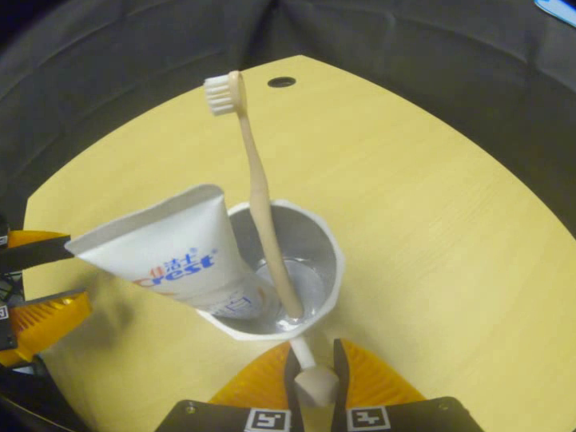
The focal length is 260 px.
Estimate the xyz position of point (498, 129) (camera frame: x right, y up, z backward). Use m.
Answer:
(0.316, 0.162, -0.273)

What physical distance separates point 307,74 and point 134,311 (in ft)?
1.87

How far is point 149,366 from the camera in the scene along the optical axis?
0.20 m

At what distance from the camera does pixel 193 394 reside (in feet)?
0.59

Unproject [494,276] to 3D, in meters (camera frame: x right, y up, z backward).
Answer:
(0.223, -0.071, -0.203)

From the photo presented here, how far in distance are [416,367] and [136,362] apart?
0.949 ft

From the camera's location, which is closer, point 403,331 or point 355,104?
point 403,331

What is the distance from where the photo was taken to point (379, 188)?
0.940 ft

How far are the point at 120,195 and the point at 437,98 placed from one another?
0.55 metres

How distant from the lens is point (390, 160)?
31.1cm

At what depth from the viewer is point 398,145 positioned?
32.8 centimetres

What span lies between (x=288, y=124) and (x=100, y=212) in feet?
1.09

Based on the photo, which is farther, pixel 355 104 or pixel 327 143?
pixel 355 104

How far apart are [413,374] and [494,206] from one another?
254 millimetres

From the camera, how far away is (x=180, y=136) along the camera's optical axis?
1.281ft

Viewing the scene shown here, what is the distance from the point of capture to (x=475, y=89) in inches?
10.65

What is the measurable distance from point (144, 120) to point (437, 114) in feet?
1.90

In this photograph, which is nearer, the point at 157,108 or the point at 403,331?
the point at 403,331

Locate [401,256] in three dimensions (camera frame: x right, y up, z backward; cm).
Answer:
(11.4, -4.6, -23.6)

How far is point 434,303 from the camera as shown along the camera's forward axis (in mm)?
202

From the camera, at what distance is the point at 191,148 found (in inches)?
14.39

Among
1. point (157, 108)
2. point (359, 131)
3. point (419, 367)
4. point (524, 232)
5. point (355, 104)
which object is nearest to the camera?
point (419, 367)

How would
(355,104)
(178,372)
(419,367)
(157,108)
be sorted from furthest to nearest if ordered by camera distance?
(157,108) > (355,104) > (178,372) > (419,367)
